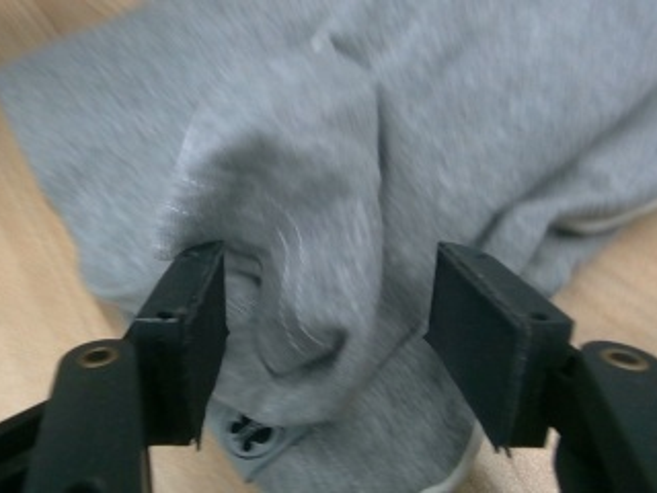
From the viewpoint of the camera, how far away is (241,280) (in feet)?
0.351

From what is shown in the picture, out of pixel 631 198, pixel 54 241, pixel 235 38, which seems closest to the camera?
pixel 631 198

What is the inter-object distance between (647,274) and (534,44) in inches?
3.06

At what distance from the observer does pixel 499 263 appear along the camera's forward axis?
0.298 feet

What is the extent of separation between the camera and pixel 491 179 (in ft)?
0.407

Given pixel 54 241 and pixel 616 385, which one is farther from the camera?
pixel 54 241

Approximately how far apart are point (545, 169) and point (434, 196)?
0.031 metres

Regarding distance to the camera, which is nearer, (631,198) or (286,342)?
(286,342)

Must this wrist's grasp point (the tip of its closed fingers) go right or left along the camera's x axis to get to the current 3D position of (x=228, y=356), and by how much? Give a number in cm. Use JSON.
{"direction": "left", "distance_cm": 2.1}

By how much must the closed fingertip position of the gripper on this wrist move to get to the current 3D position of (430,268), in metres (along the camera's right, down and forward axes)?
(0.026, -0.001, 0.003)

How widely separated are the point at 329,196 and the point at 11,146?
15.2 centimetres

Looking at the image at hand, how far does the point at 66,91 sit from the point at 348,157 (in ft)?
0.473

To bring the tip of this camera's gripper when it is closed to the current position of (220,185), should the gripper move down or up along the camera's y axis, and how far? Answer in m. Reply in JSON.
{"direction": "up", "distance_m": 0.020}

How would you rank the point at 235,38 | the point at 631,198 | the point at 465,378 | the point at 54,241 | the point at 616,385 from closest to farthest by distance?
the point at 616,385
the point at 465,378
the point at 631,198
the point at 54,241
the point at 235,38

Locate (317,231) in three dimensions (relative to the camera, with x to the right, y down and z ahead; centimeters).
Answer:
(-0.3, -0.3, 9.9)

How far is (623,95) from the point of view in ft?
0.439

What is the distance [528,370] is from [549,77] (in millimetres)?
101

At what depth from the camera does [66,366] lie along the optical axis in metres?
0.061

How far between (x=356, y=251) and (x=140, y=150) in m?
0.110

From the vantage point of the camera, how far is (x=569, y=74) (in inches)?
5.52

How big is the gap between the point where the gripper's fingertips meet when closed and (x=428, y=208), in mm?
33

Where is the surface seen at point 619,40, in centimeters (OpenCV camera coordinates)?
(8.9, -6.4, 14.5)

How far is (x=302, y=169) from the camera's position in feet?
0.324

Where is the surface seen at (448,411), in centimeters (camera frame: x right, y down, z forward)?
(2.6, 3.6, 9.9)

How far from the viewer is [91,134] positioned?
6.65 inches

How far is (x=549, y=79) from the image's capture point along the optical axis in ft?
0.446
